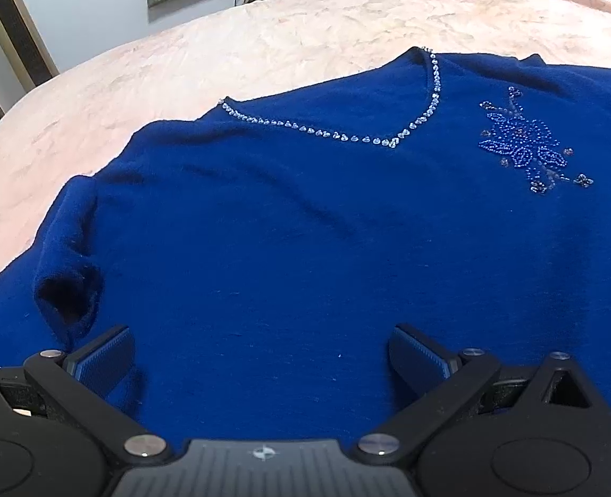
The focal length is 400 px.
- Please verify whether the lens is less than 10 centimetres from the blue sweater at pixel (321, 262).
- No.
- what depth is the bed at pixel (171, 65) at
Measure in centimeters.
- I'd say 45.2 centimetres.
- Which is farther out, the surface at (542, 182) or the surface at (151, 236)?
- the surface at (151, 236)
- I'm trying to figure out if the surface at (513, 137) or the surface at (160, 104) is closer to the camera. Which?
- I'd say the surface at (513, 137).
